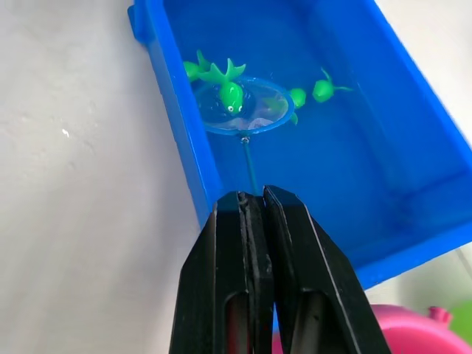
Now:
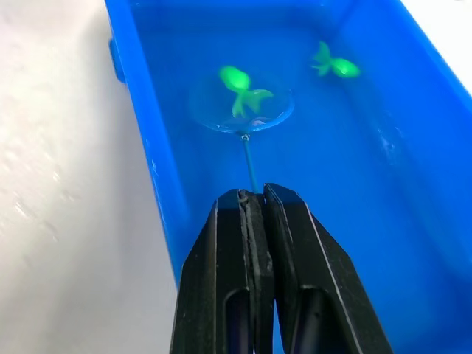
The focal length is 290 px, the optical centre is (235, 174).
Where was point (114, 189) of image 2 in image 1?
[153, 151]
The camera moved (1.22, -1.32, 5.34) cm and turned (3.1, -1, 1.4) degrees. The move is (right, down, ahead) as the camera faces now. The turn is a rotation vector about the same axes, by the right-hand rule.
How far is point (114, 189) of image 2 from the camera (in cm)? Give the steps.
In image 1: (153, 151)
Lens distortion: small
Corrected for the turn = (153, 151) rotated by (-3.1, 1, -1.4) degrees = (158, 169)
Shift in x = 158 - 114 = 44 px
Pixels from centre = 158 - 235 = -77 px
Depth = (focal length * move right - pixels from centre * move ahead) / shift = (290 * 1.22 - (-77) * 5.34) / 44 = (353.8 - (-411.18)) / 44 = 764.98 / 44 = 17.4 cm
